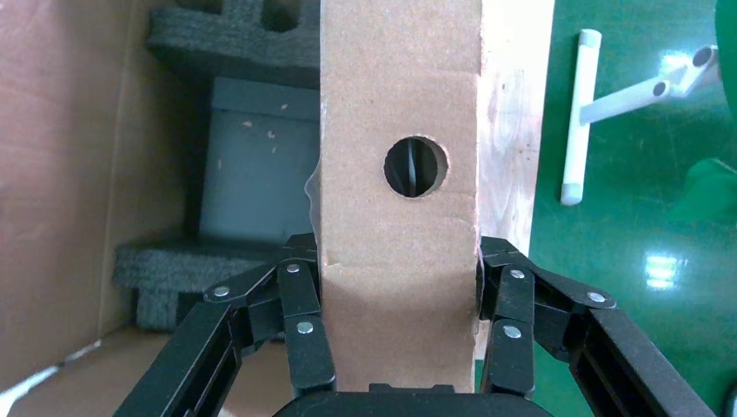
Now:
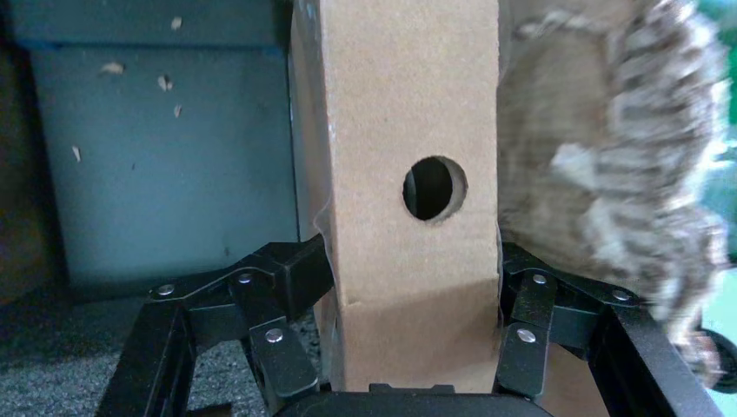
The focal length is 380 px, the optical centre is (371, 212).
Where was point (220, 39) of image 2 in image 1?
[304, 115]
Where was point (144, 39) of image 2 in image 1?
[266, 111]
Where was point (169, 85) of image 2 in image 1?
[273, 136]
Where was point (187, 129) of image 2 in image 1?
[277, 160]
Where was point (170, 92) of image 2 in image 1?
[273, 139]
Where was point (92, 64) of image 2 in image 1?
[238, 121]
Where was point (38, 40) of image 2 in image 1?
[218, 108]
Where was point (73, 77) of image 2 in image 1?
[227, 126]
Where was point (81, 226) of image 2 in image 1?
[212, 203]
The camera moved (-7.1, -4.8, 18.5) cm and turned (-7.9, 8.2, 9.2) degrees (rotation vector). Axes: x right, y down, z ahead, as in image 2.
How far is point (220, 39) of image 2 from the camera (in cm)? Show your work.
Match in image 1: (304, 115)
Lens distortion: small
Without the rotation = (304, 115) rotated by (7.9, -8.2, -9.2) degrees = (221, 70)
Shift in y = 70 - 39 = 31 px
Pixels from centre = 70 - 212 = -142 px
Depth = (focal length * move down - pixels from centre * move ahead) / shift = (380 * (-4.8) - (-142) * 18.5) / 31 = (-1824 - (-2627)) / 31 = 803 / 31 = 25.9 cm
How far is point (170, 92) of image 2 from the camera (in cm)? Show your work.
Match in image 1: (273, 139)
Lens distortion: small
Without the rotation = (273, 139) rotated by (7.9, -8.2, -9.2) degrees = (192, 101)
Shift in x = 192 - 170 = 22 px
Pixels from centre = 192 - 371 = -179 px
Depth = (focal length * move right - pixels from centre * move ahead) / shift = (380 * (-7.1) - (-179) * 18.5) / 22 = (-2698 - (-3311.5)) / 22 = 613.5 / 22 = 27.9 cm
